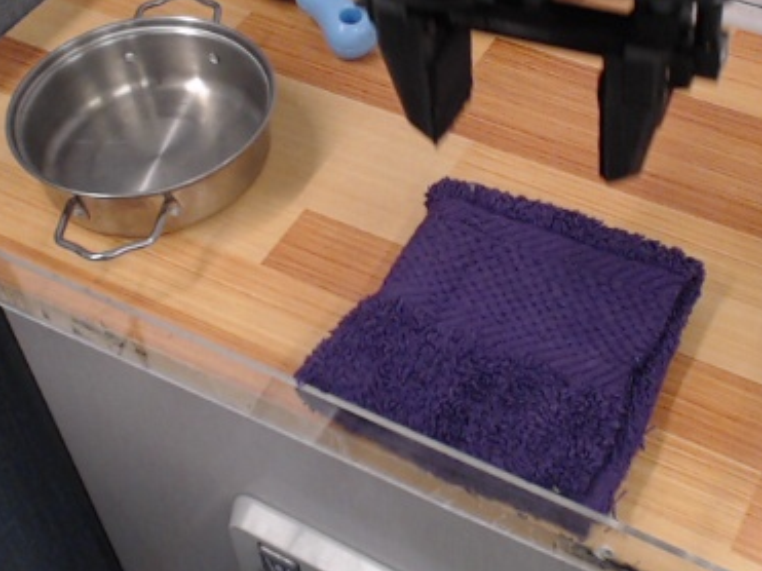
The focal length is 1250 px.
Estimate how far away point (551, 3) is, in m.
0.325
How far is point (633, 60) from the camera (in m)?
0.307
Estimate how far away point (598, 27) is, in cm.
31.8
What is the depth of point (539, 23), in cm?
32.4
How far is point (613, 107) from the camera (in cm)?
32.1
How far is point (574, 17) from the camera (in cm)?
32.1
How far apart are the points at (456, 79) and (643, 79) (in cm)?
7.1
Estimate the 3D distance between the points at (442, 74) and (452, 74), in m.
0.009
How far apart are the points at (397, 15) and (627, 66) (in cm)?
6.3
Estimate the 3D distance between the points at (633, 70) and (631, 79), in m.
0.003
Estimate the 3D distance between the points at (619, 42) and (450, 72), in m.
0.061
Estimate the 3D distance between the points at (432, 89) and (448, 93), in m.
0.014
